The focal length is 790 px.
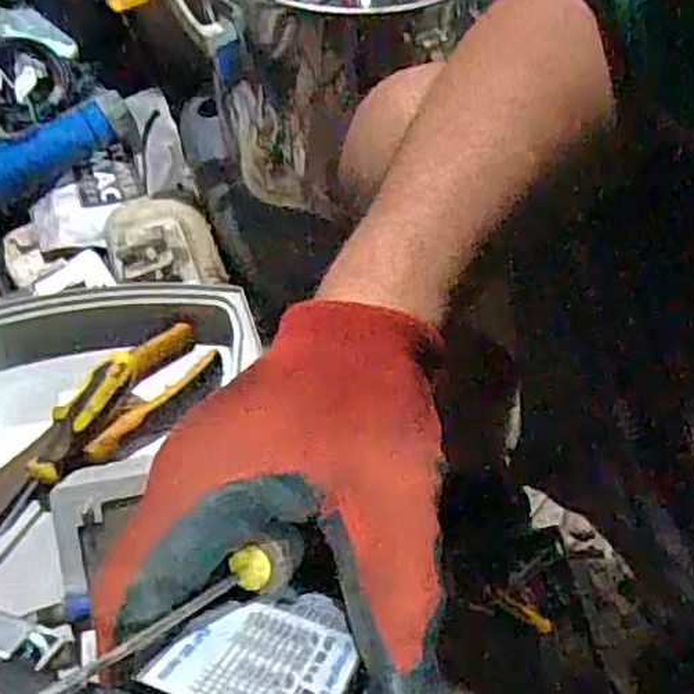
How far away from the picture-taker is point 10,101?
96.9 cm

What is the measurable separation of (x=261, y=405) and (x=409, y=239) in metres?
0.086

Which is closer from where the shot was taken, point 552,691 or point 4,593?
point 4,593

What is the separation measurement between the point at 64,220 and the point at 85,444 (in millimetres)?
564

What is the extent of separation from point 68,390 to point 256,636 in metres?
0.319

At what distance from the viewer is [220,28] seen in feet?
2.182

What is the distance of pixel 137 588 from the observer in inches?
8.23

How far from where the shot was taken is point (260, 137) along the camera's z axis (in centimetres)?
99.0

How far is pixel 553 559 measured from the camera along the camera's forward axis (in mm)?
765

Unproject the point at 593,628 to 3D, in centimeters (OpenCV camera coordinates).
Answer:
(23.7, 27.0, 74.6)

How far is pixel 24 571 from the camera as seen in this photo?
437 mm

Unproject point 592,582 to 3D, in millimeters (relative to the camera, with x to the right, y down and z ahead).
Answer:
(239, 230, 758)

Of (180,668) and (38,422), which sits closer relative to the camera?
(180,668)

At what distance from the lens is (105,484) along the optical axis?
423 mm

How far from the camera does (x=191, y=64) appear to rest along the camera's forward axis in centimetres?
109.4

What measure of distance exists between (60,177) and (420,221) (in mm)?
778

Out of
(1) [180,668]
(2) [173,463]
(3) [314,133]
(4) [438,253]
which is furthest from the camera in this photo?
(3) [314,133]

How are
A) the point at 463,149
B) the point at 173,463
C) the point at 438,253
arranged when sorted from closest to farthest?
1. the point at 173,463
2. the point at 438,253
3. the point at 463,149

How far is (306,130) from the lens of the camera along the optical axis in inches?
40.48

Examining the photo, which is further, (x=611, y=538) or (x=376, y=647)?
(x=611, y=538)

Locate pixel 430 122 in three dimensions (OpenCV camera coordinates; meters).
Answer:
(0.037, -0.098, 0.344)

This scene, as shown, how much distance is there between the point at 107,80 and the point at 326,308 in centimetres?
92.3
